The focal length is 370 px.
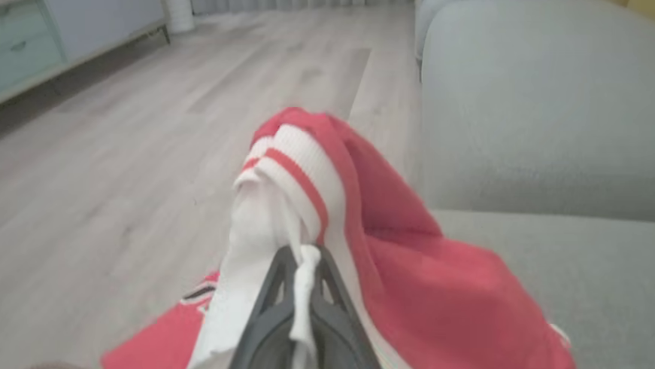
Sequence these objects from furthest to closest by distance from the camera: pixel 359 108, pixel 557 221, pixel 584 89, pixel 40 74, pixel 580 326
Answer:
pixel 40 74
pixel 359 108
pixel 584 89
pixel 557 221
pixel 580 326

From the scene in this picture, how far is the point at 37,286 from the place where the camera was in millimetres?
810

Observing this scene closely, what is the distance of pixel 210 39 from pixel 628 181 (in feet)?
9.32

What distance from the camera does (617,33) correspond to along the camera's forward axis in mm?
858

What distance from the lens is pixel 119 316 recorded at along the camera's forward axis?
2.399ft

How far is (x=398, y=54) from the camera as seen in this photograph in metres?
2.12

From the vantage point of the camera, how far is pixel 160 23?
8.617ft

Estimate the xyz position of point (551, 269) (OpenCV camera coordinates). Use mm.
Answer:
(173, 66, 288)

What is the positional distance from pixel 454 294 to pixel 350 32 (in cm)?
269.0

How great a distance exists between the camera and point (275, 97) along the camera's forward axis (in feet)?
5.58

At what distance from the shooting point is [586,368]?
21.5 centimetres

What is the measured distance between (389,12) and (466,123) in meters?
2.81

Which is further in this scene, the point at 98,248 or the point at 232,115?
the point at 232,115

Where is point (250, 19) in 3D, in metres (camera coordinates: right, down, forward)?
(-0.659, -1.397, 3.251)

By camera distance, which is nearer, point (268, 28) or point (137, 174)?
point (137, 174)

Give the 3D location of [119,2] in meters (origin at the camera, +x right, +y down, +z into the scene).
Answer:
(-1.246, -1.089, 2.209)

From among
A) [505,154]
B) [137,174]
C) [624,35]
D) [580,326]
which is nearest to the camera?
[580,326]

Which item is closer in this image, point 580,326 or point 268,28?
point 580,326

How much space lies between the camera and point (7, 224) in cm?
101.9

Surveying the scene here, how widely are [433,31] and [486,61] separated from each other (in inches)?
20.34

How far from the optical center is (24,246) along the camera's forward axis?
36.73 inches

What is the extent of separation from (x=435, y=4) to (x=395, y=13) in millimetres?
1663

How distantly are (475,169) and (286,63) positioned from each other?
1779 mm
